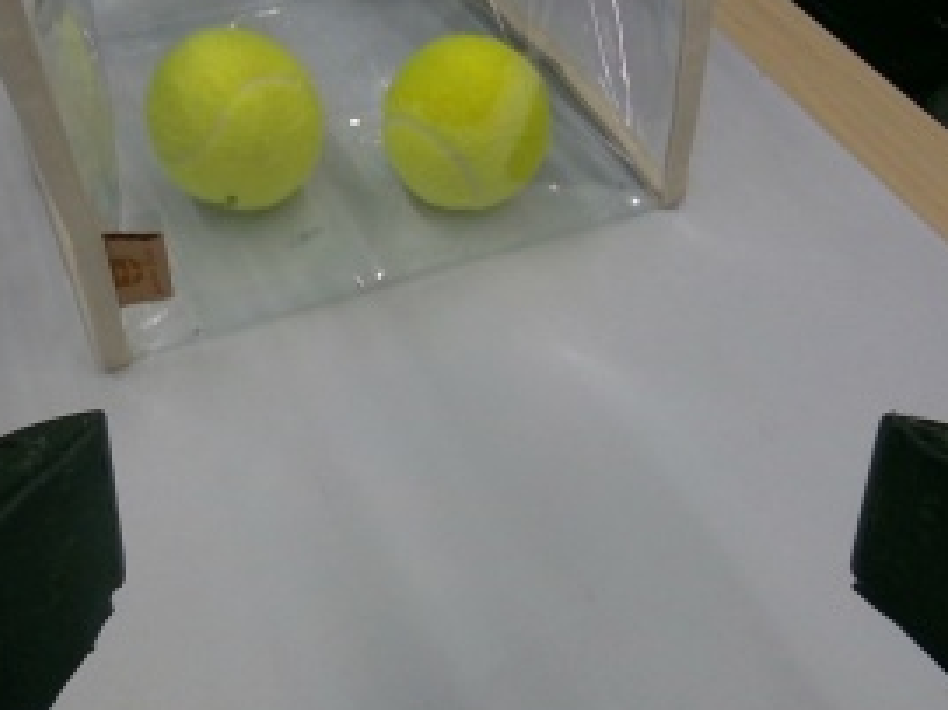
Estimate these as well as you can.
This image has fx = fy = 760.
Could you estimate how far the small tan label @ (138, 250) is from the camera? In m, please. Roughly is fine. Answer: ~0.23 metres
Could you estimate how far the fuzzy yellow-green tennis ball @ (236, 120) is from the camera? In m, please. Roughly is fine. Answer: ~0.27 metres
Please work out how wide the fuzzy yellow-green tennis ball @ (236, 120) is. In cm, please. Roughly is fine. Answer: ~6 centimetres
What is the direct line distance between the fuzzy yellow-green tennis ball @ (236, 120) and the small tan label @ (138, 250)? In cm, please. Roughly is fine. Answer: ~7 centimetres
